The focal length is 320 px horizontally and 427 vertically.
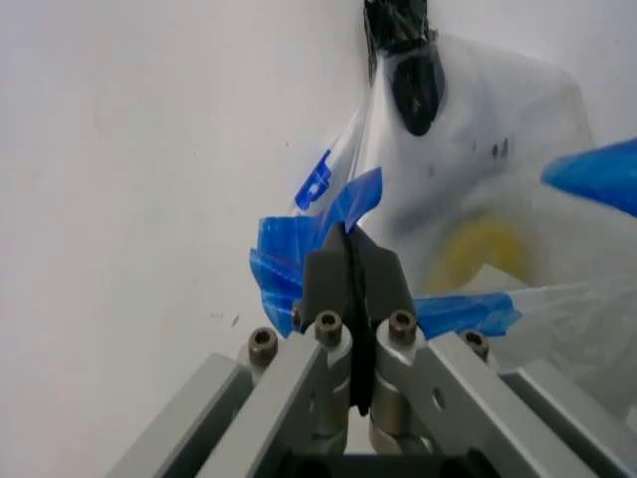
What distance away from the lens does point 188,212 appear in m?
0.319

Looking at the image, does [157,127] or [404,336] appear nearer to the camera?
[404,336]

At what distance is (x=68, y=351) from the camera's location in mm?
325

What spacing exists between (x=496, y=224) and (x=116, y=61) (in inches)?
15.06

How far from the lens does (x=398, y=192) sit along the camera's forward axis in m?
0.296

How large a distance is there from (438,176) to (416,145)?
0.032 metres

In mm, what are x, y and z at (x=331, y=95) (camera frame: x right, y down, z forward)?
(17, -109, 318)

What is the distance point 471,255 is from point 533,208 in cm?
8.1

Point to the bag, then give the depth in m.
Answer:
(487, 199), 0.320 m

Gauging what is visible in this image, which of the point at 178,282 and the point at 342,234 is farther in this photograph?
the point at 178,282

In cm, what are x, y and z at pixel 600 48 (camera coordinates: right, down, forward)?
(31.0, -15.8, 34.4)

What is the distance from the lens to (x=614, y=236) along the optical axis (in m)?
0.351

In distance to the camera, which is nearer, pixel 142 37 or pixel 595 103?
pixel 142 37

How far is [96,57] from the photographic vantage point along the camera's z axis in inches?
11.34

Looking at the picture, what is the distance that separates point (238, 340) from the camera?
0.345m

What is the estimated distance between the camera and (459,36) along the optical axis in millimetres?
325

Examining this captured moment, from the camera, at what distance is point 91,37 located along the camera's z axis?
28.5 centimetres

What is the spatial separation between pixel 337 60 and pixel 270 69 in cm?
6.6
